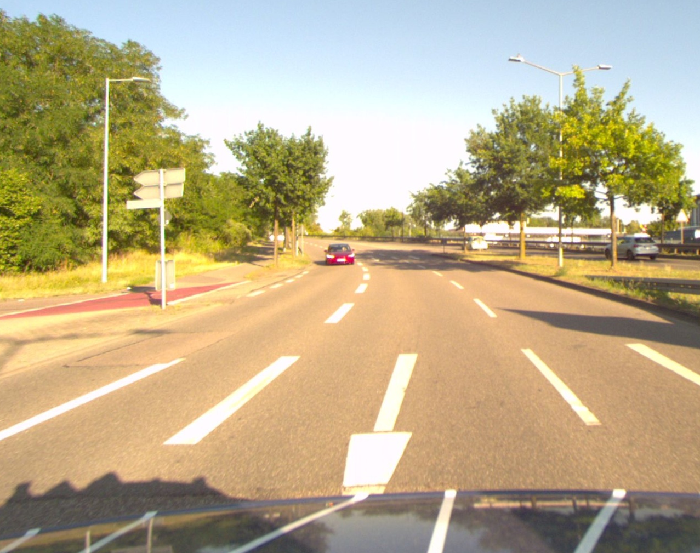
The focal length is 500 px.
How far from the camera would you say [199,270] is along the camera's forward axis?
29.0 metres

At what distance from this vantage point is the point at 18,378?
7594 mm

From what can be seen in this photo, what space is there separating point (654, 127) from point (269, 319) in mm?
16920

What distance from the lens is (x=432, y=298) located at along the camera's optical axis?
1428cm

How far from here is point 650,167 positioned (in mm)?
15116

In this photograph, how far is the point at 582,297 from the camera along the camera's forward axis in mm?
12565

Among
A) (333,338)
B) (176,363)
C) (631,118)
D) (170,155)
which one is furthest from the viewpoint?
(170,155)

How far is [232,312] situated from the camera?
44.0 ft

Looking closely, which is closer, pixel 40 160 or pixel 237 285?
pixel 237 285

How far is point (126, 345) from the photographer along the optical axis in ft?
32.1

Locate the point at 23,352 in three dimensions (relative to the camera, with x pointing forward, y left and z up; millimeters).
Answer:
(9380, 5021, -1168)

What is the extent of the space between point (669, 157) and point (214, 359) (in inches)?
613

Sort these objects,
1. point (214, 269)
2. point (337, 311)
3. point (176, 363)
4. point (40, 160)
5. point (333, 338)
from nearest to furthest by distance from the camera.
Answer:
point (176, 363)
point (333, 338)
point (337, 311)
point (40, 160)
point (214, 269)

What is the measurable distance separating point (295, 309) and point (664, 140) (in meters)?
14.7

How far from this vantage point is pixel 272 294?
57.7 ft

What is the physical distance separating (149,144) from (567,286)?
87.2 feet

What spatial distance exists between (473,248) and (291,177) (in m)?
27.5

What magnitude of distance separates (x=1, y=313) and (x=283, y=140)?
55.3 ft

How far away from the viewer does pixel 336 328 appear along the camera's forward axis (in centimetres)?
1033

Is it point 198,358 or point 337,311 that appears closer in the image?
point 198,358

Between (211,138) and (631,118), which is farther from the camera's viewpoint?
(211,138)

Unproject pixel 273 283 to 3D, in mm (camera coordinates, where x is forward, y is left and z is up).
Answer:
(22383, 2926, -256)

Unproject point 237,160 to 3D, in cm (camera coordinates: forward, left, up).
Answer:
(2829, 562, 631)
